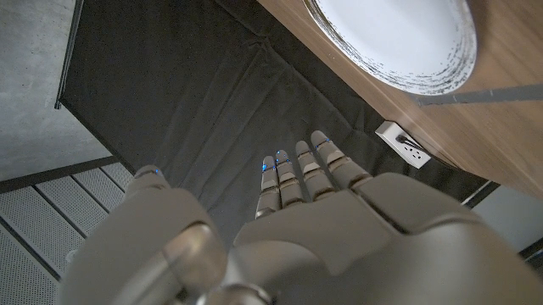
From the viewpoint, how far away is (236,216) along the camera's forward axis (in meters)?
0.815

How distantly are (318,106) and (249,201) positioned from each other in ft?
1.424

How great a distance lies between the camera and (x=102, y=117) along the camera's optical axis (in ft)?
2.874

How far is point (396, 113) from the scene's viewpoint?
19.06 inches

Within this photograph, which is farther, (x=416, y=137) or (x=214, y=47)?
(x=214, y=47)

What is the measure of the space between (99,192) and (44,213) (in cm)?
30.5

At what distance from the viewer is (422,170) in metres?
0.600

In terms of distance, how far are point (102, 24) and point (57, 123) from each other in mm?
701

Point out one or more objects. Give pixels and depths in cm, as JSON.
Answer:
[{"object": "paper plate", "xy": [399, 42], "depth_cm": 25.0}]

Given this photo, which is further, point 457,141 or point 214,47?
point 214,47

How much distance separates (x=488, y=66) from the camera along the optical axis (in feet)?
0.595

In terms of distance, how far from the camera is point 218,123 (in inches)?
29.20

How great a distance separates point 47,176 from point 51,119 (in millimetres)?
420

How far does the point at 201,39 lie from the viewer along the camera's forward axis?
68.6 centimetres

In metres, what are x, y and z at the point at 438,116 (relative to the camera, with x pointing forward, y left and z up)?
(0.334, -0.302, 0.067)

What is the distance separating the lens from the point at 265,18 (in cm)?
61.5

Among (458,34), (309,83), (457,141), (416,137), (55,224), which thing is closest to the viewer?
(458,34)

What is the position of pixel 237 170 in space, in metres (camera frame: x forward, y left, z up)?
(0.768, 0.124, -0.050)
